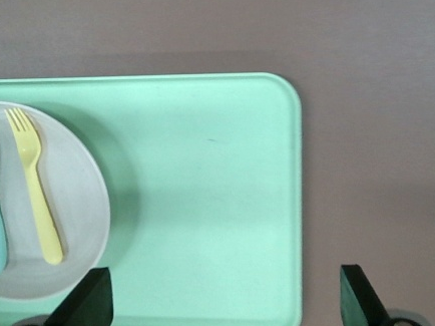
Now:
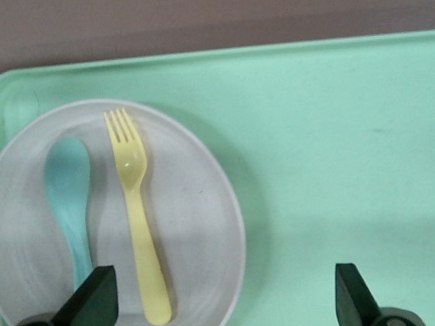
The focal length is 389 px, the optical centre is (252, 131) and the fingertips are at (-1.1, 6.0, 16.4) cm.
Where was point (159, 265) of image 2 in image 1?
[52, 222]
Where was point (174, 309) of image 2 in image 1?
[65, 252]
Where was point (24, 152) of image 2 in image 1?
out of view
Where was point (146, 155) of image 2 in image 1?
[40, 142]
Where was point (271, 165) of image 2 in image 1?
[136, 155]
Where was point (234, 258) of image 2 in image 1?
[104, 217]
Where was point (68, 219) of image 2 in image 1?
out of view
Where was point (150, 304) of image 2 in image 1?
[47, 249]
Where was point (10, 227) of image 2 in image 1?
out of view
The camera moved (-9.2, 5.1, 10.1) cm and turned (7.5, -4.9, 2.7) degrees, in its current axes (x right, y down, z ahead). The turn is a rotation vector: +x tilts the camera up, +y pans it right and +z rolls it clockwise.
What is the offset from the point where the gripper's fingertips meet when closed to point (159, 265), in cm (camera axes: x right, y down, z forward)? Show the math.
Match in image 1: (52, 222)
Lens distortion: small
Without the rotation = (52, 222) rotated by (-7.5, 4.9, -2.7) degrees = (91, 282)
Parallax in x = 91 - 159 = -68 px
Pixels from centre = 91 - 252 = -161 px
Depth = (focal length × move right - pixels from centre × move ahead) / parallax = (389 × (-9.2) - (-161) × 10.1) / (-68) = (-3578.8 - (-1626.1)) / (-68) = -1952.7 / (-68) = 28.7 cm
Right of the camera = (x - centre x) × depth / focal length = (159 - 252) × 28.7 / 389 = -6.9 cm
Down from the camera = (y - centre y) × depth / focal length = (265 - 131) × 28.7 / 389 = 9.9 cm
From the fingertips = (right, down, depth) - fingertips = (-6.9, 9.9, 28.7) - (-1.1, 6.0, 16.4) = (-5.8, 3.9, 12.3) cm
Would closing now pinch that exact spot? no
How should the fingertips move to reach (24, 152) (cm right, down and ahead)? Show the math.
Match in image 1: out of view, so can't triangulate
Estimated depth ≈ 27.8 cm
Right of the camera = (x - centre x) × depth / focal length = (24 - 252) × 27.8 / 389 = -16.3 cm
Down from the camera = (y - centre y) × depth / focal length = (152 - 131) × 27.8 / 389 = 1.5 cm
From the fingertips = (right, down, depth) - fingertips = (-16.3, 1.5, 27.8) - (-1.1, 6.0, 16.4) = (-15.2, -4.5, 11.4) cm
Would closing now pinch that exact spot? no
